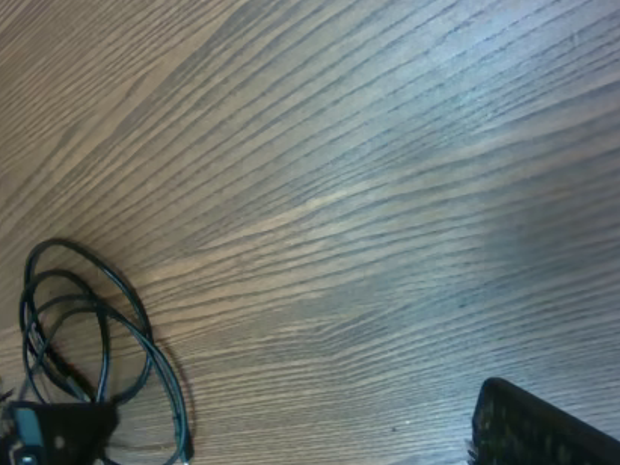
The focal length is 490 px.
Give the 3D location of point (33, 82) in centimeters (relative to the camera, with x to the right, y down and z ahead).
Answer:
(-20.8, -11.3, 34.0)

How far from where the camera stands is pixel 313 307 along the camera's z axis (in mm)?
303

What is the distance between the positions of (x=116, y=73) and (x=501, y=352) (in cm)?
28.8

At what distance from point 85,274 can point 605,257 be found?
33.2 cm

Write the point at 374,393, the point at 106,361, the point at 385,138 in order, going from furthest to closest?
the point at 106,361 → the point at 374,393 → the point at 385,138

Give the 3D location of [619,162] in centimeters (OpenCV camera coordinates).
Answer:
(13.5, -3.1, 23.6)

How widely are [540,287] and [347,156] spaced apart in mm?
116

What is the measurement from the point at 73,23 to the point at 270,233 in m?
0.203

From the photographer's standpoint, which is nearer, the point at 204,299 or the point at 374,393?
the point at 374,393

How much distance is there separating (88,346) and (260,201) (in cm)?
20.3

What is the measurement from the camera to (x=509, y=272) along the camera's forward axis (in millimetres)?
262

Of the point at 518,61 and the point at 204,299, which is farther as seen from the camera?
the point at 204,299

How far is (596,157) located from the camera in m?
0.239

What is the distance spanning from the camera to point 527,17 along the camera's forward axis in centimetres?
23.4

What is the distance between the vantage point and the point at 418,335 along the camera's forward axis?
11.20 inches

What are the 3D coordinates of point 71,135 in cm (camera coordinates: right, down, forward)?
(-17.5, -7.2, 33.8)

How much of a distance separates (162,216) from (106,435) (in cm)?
15.1

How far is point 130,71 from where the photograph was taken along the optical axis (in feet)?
1.015

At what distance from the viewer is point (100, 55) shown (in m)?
0.315

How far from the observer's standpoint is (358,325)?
0.295 metres

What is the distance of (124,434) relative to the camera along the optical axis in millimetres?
385

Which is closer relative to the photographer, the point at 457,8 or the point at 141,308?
the point at 457,8

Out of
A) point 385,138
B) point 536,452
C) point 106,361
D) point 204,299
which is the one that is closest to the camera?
point 536,452
